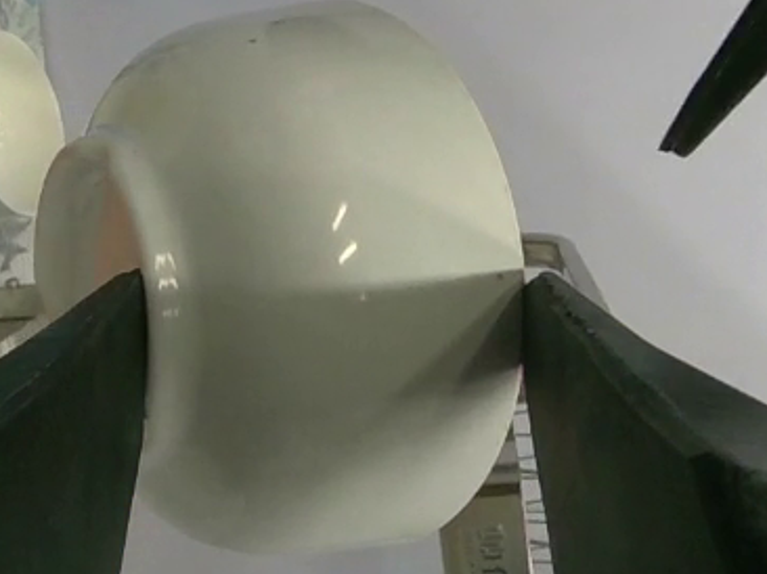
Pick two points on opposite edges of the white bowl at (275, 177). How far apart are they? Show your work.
Real span ≈ 9.0 cm
Edge pixels: (239, 17), (325, 550)
Apparent span = √((325 - 239)² + (550 - 17)²) = 540 px
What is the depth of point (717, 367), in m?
0.766
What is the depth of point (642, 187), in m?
0.760
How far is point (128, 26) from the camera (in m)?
0.809
